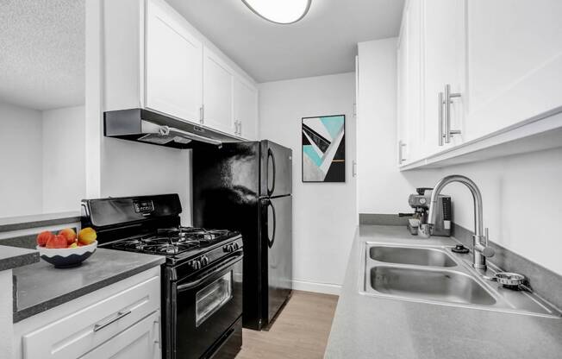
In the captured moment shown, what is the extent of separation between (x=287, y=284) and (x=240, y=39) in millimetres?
2462

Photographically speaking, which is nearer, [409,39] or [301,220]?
[409,39]

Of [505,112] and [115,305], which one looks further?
[115,305]

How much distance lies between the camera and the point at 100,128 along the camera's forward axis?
1.70 m

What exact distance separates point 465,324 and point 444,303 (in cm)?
13

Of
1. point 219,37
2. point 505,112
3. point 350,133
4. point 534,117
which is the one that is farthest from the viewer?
point 350,133

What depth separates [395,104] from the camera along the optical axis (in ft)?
7.62

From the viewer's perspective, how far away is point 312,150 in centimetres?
324

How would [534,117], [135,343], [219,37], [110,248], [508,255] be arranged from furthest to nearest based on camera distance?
[219,37]
[110,248]
[135,343]
[508,255]
[534,117]

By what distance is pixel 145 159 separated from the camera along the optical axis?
2076 mm

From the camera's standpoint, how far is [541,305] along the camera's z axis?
820 mm

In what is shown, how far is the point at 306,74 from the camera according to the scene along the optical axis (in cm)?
320

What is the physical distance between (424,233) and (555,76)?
167 centimetres

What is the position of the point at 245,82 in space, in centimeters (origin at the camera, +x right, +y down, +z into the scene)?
(-39, -105, 297)

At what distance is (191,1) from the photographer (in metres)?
1.87

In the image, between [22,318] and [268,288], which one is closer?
[22,318]

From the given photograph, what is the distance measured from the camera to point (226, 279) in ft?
6.27

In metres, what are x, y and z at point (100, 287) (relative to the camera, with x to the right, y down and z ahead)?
(-0.72, 0.43, 1.09)

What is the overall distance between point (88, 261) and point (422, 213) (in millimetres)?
2009

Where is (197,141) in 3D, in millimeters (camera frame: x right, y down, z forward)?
(-665, -300, 2193)

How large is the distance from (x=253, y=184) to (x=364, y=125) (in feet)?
3.59

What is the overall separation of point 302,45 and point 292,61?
0.36 metres

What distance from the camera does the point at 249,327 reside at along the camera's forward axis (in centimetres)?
242
